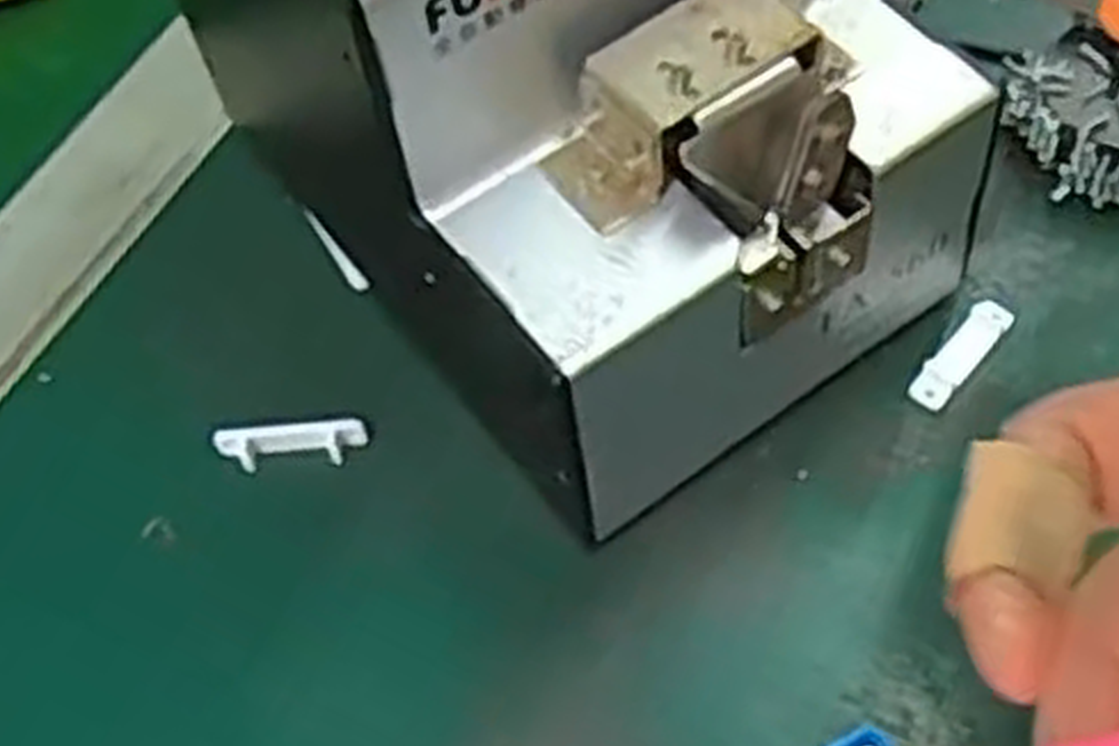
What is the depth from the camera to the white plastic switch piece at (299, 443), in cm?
36.5
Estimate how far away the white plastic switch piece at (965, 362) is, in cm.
37.9
